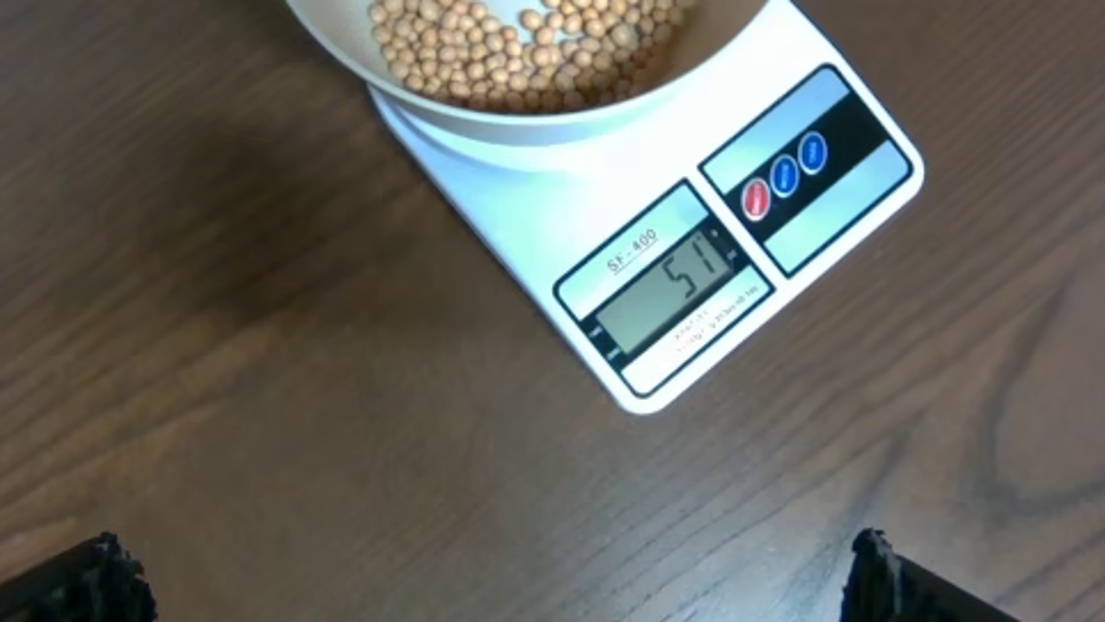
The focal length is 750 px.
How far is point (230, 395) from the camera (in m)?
0.30
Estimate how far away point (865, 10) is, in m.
0.32
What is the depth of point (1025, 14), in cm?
31.7
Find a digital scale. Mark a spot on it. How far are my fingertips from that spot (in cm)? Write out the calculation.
Where the fingertips would meet: at (491, 591), depth ≈ 9.5 cm
Digital scale: at (663, 226), depth ≈ 28.6 cm
Forward = object depth − fingertip depth = 28.6 − 9.5 = 19.1 cm
Right of the fingertips ≈ 6.4 cm
Down from the fingertips ≈ -7.3 cm
Distance = √(forward² + right² + down²) = √(19.1² + 6.4² + (-7.3)²) = 21.4 cm
